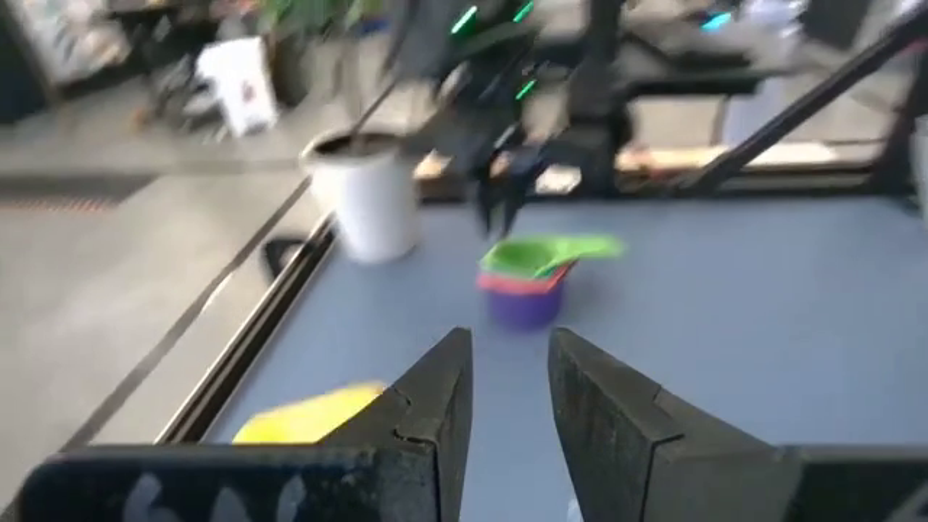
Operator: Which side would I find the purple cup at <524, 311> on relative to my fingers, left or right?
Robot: Hmm, right.
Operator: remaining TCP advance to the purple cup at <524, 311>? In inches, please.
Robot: Roughly 12.2 in ahead of the tips.
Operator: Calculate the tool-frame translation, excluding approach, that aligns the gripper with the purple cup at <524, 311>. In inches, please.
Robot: The gripper should go 1.7 in right and 5.5 in down.
